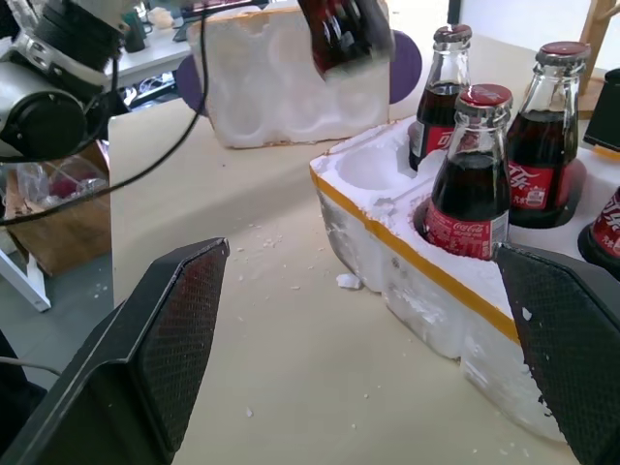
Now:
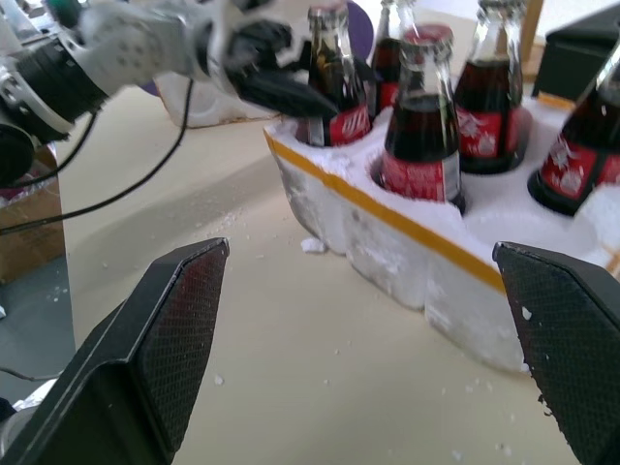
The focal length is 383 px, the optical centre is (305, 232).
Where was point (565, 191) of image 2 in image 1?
[618, 254]
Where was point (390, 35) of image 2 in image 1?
[442, 78]
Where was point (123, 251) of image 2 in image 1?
hidden
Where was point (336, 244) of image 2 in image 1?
[373, 283]
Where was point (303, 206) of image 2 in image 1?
[342, 242]
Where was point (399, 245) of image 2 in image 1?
[438, 298]
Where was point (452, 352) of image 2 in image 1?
[487, 409]
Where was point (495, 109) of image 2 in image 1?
[547, 164]
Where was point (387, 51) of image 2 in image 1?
[438, 95]
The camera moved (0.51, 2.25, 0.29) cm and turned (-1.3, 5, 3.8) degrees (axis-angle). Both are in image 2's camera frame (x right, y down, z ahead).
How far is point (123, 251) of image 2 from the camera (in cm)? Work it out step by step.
Match in image 1: hidden, so can't triangulate
Estimated depth ≈ 39.4 cm
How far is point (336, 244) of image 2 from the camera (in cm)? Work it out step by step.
Match in image 1: (373, 283)
Lens distortion: small
Corrected for the turn = (373, 283) rotated by (1.3, -5, -3.8) degrees = (342, 270)
Shift in y = 270 - 244 = 26 px
Pixels from centre = 270 - 232 = 38 px
Depth = (focal length * move down - pixels from centre * move ahead) / shift = (383 * 2.25 - 38 * 0.29) / 26 = (861.75 - 11.02) / 26 = 850.73 / 26 = 32.7 cm
